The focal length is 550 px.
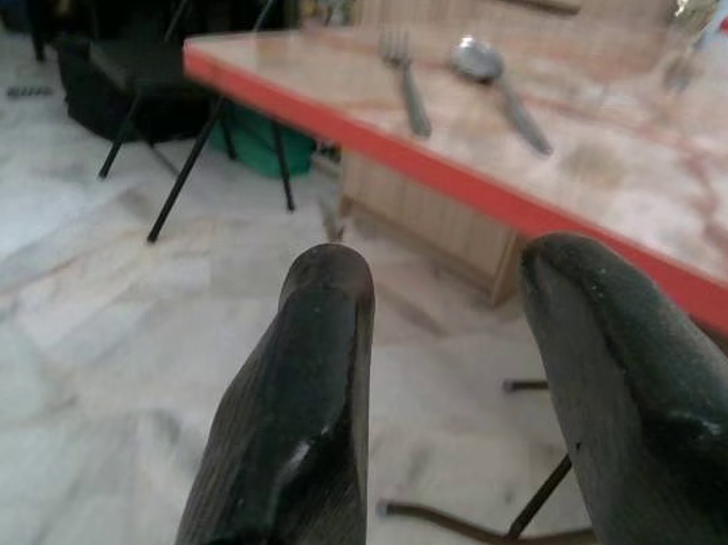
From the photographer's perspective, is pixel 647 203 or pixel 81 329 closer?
pixel 647 203

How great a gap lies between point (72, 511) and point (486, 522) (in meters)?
0.650

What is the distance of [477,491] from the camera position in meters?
0.927

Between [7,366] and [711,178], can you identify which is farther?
[7,366]

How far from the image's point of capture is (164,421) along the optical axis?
0.991m

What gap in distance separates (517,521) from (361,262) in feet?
2.568

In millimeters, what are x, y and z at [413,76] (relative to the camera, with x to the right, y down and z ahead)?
(36, -138, 387)

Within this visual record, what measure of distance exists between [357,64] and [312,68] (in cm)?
3.8

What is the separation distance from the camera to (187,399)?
1.036 meters

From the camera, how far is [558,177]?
279 mm

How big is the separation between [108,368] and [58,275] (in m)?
0.350

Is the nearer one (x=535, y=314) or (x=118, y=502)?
(x=535, y=314)

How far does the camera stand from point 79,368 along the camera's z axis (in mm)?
1067

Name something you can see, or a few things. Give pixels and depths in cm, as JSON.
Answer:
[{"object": "fork", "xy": [405, 81], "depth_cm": 37.1}]

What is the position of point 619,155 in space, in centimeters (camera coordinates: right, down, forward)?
(15.3, -7.0, 32.2)

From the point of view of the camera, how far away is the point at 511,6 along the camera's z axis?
107.8 cm

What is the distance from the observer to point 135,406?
1.012 m

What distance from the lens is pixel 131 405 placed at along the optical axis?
101.3 centimetres
